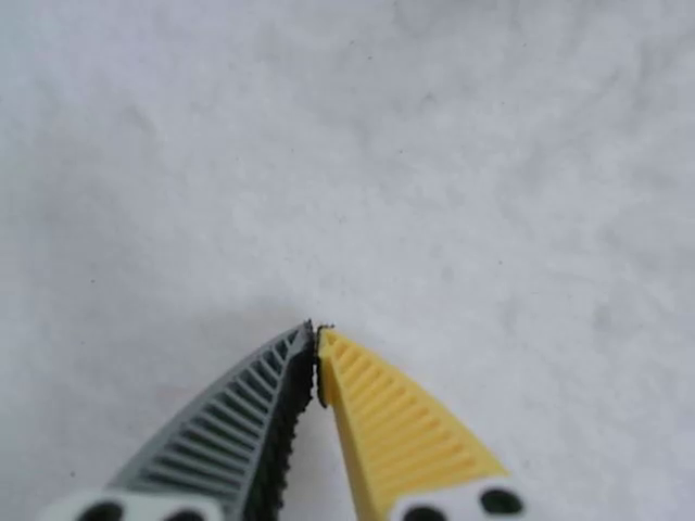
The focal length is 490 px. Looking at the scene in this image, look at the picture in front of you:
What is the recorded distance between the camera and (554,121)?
5.67 inches

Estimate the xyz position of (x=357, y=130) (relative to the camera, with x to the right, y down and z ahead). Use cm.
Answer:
(0.3, -4.2, 15.4)

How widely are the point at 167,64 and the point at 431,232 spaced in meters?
0.108

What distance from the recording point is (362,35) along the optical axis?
0.517 ft

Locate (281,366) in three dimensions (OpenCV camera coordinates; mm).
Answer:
(-16, 24, 115)

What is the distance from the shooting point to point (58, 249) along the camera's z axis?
16.8 cm

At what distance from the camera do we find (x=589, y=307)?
136mm

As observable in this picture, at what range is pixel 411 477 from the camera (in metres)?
0.087

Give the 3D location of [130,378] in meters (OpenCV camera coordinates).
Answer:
(-0.069, 0.036, 0.157)

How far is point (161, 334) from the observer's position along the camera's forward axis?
0.514ft

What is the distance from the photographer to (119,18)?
17.5 centimetres

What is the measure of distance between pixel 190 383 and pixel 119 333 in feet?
0.097

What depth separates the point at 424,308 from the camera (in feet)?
0.470

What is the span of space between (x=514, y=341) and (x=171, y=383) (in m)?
0.105

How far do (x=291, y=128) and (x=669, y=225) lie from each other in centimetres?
11.4

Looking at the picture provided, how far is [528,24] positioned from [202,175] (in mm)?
112

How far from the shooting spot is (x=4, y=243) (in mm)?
172

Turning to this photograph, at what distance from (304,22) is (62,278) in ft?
0.386
